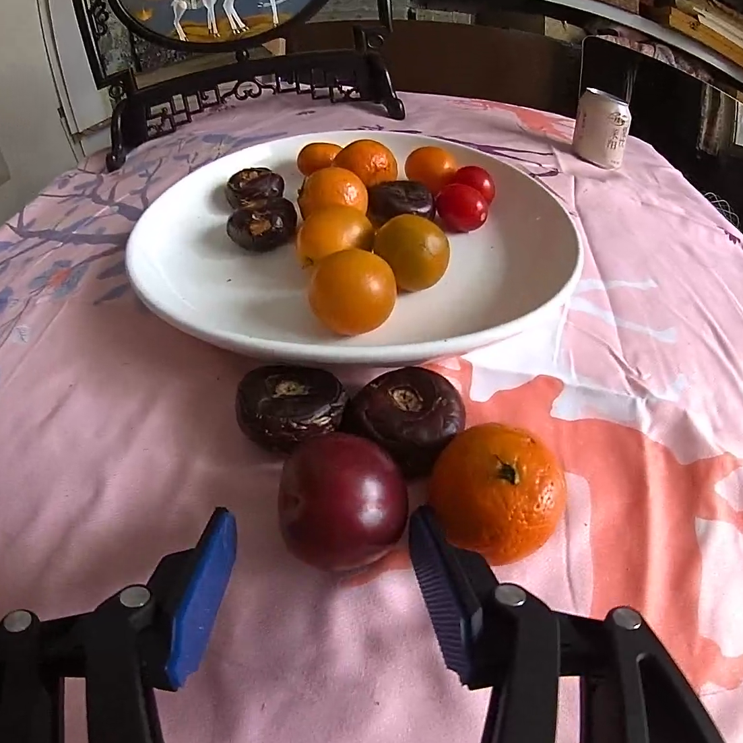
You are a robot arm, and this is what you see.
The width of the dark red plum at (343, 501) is 3.7 cm.
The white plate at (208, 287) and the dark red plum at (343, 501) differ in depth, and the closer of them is the dark red plum.
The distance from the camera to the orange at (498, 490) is 10.2 cm.
